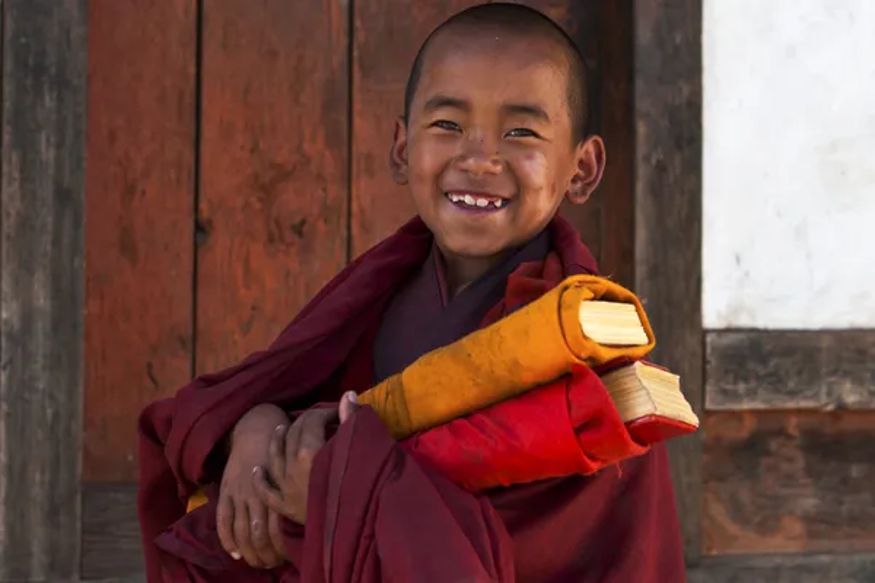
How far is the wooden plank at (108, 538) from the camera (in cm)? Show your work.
Edges: (113, 483), (112, 580)
Real span ≈ 17.3 cm
Span in pixels = √((113 - 112)² + (580 - 483)²) = 97 px
Focal length ≈ 2730 px
Depth = focal length · real span / span in pixels = 2730 · 17.3 / 97 = 486.9 cm
